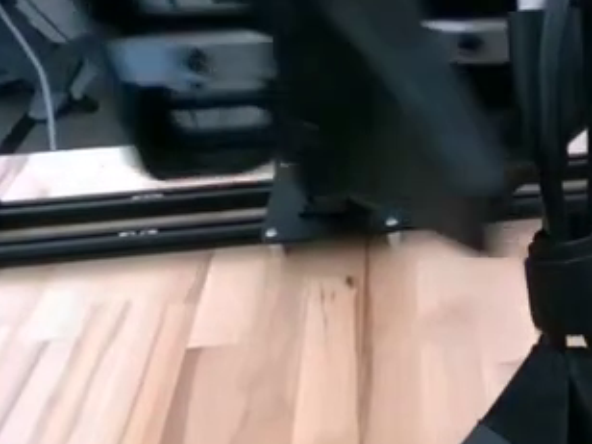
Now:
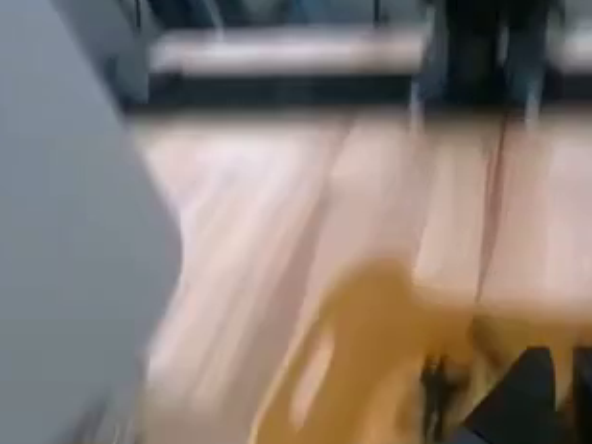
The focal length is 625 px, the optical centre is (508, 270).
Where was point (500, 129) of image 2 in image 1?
[364, 265]
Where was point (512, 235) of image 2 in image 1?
[386, 391]
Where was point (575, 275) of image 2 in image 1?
[452, 433]
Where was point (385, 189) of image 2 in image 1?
[251, 347]
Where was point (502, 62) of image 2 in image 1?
[358, 189]
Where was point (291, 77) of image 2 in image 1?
[132, 210]
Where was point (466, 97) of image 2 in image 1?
[325, 225]
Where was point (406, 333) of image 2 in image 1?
out of view
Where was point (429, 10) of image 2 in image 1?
[276, 150]
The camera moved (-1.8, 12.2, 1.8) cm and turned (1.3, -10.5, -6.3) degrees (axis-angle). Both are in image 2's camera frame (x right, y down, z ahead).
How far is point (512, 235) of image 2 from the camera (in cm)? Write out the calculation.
In image 1: (386, 391)
Lens distortion: small
Corrected for the turn = (386, 391) rotated by (-1.3, 10.5, 6.3) degrees = (489, 395)
Parallax in y = 395 - 235 = 160 px
Pixels from centre = 395 - 270 = 125 px
Depth = (focal length * move down - pixels from centre * move ahead) / parallax = (625 * 12.2 - 125 * 1.8) / 160 = (7625 - 225) / 160 = 7400 / 160 = 46.2 cm
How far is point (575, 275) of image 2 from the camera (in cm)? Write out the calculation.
In image 1: (452, 433)
Lens distortion: small
Corrected for the turn = (452, 433) rotated by (-1.3, 10.5, 6.3) degrees = (548, 447)
Parallax in y = 447 - 275 = 172 px
Pixels from centre = 447 - 270 = 177 px
Depth = (focal length * move down - pixels from centre * move ahead) / parallax = (625 * 12.2 - 177 * 1.8) / 172 = (7625 - 318.6) / 172 = 7306.4 / 172 = 42.5 cm
